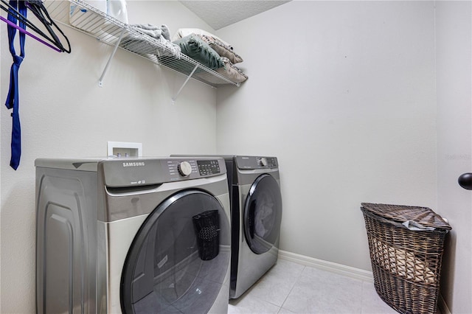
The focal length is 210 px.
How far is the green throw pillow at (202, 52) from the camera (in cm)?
152.0
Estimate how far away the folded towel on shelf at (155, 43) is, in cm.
132.7
